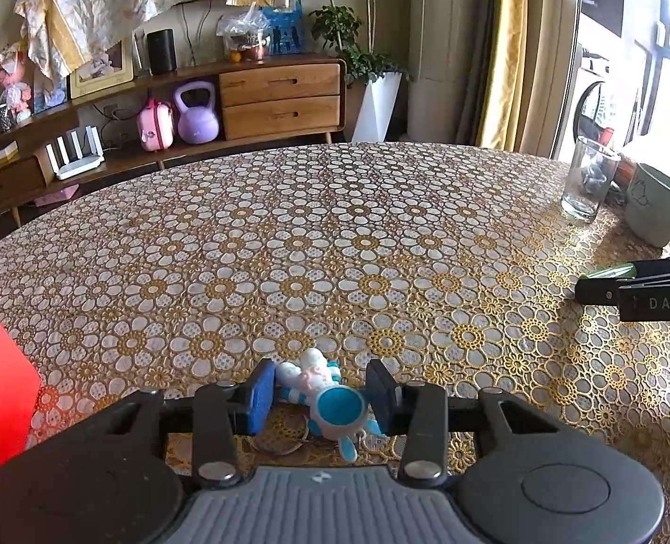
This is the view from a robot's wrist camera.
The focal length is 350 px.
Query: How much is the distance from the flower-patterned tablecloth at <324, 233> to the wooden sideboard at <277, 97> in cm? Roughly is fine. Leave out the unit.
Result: 127
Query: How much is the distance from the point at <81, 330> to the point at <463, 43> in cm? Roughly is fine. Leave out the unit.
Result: 169
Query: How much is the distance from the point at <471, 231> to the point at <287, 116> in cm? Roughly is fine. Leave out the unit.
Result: 130
